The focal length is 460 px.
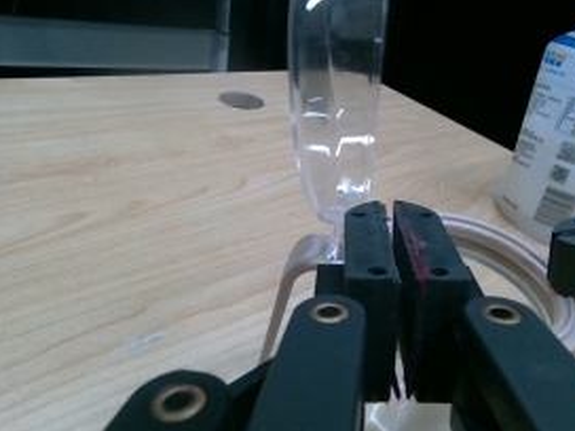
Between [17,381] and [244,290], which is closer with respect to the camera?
[17,381]

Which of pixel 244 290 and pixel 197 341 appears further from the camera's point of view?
pixel 244 290

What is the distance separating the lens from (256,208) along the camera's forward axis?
0.340 meters

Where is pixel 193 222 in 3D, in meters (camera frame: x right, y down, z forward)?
(-0.061, 0.005, 0.312)

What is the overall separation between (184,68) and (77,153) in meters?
1.467

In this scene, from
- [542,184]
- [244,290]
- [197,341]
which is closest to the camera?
[197,341]

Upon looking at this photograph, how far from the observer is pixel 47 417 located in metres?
0.192

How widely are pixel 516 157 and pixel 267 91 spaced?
300mm

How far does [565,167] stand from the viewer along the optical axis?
332 millimetres

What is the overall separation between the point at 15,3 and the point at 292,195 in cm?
146.8

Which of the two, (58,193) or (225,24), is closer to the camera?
(58,193)

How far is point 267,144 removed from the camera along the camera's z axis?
1.411ft

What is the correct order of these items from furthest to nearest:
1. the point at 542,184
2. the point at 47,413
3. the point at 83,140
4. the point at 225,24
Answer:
the point at 225,24, the point at 83,140, the point at 542,184, the point at 47,413

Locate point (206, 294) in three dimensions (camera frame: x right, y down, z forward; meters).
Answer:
(-0.044, 0.044, 0.260)

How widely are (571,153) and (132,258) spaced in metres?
0.318

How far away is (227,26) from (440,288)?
180.2 cm

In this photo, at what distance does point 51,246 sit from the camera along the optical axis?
275 mm

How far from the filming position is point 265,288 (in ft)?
0.888

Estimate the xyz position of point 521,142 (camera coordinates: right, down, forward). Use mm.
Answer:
(189, -59, 352)

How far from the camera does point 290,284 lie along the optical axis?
6.56 inches

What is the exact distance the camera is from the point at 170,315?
24.4 centimetres

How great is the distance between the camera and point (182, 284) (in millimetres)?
264

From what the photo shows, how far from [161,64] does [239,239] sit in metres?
1.538
